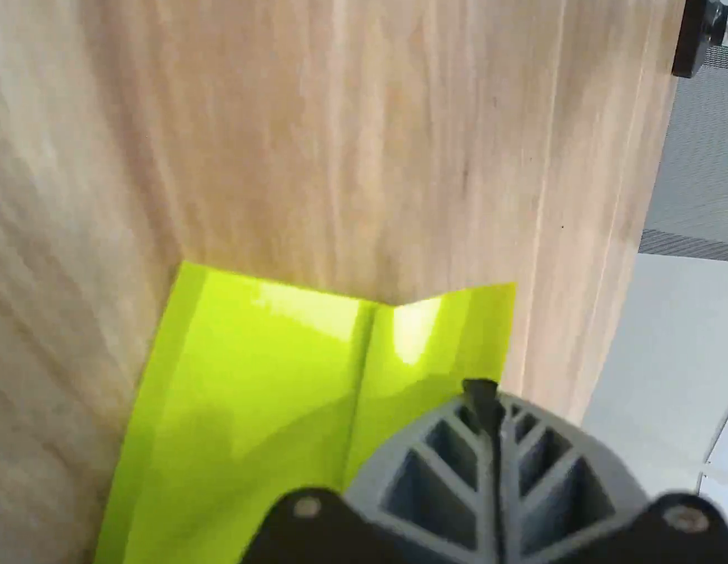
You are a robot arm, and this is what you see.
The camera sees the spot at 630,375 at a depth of 241.7cm.
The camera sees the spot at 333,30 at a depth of 8.8cm.
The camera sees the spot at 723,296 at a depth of 193.4cm.
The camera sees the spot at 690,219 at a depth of 102.0cm.
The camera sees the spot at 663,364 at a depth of 227.2cm.
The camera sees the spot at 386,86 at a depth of 10.5cm.
